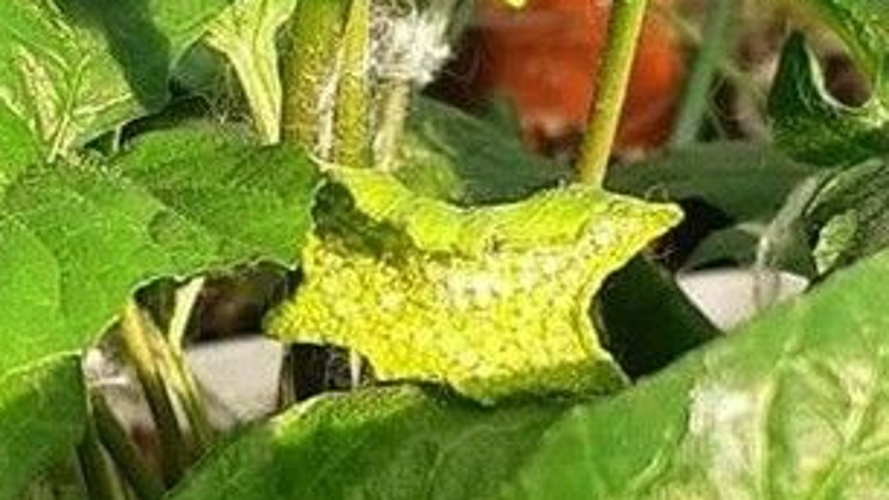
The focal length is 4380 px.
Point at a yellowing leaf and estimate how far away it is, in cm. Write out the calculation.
Position in the image: (469, 283)
Opposite edges: (300, 283), (675, 222)
Size in the image = sqrt((675 - 300)^2 + (283 - 222)^2) = 380 px
Real size ≈ 6.6 cm
Depth = focal length * real size / size in the image = 4380 * 6.6 / 380 = 76.1 cm
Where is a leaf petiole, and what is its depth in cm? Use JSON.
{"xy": [626, 18], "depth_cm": 83.2}
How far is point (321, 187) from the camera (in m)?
0.76
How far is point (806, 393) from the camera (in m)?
0.65
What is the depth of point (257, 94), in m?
0.87
